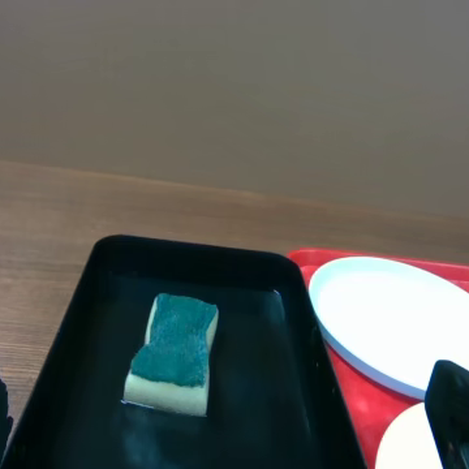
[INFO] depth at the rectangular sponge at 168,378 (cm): 27.0
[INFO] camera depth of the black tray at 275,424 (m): 0.285
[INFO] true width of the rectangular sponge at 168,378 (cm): 4.6
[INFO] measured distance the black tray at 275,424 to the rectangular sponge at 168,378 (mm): 81
